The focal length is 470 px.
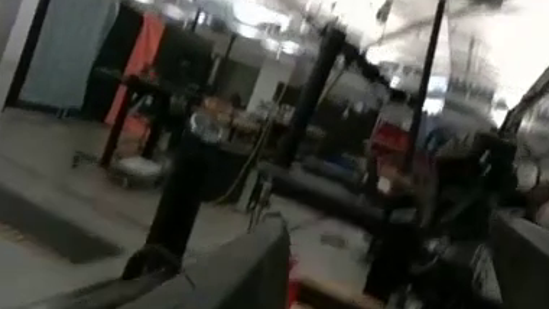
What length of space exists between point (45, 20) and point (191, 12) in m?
1.543

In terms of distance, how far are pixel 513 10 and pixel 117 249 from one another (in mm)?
3598

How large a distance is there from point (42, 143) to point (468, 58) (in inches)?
163.67

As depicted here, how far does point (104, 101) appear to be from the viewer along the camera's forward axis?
5861mm

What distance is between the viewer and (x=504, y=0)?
12.213 feet

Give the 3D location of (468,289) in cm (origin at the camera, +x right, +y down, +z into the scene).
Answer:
(29.4, 20.5, 67.3)

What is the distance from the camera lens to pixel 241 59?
521.9 centimetres

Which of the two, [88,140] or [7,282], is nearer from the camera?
[7,282]

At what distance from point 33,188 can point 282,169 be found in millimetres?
2804

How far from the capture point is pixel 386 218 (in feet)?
3.415

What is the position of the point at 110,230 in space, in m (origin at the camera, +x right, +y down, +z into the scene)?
(-1.017, 0.480, 3.166)

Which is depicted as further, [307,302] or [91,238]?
[91,238]

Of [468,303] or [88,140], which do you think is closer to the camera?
[468,303]

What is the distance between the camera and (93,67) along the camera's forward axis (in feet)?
18.694

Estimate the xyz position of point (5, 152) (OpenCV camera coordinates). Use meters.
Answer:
(-2.077, -0.018, 4.030)

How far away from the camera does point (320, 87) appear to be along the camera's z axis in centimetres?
119.9

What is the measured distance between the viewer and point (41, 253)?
258.6 cm

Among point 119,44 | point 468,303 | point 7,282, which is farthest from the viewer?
point 119,44

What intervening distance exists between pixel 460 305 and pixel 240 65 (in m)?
4.737

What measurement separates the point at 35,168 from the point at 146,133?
3.553ft

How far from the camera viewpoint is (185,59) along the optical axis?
4228 millimetres

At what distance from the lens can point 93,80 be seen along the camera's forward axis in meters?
5.760

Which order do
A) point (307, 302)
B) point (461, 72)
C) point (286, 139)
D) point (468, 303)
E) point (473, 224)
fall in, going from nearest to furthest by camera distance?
point (473, 224)
point (468, 303)
point (307, 302)
point (286, 139)
point (461, 72)
